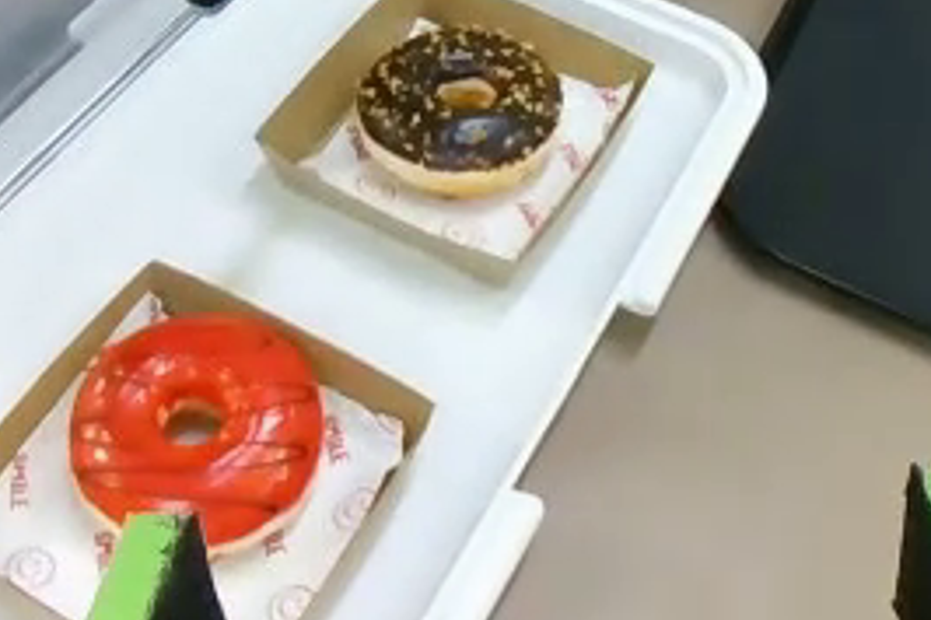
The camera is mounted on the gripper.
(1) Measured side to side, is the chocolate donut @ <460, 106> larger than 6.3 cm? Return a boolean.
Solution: True
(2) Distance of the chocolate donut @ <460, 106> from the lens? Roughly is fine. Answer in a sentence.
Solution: The picture puts the chocolate donut @ <460, 106> at a depth of 57 cm.
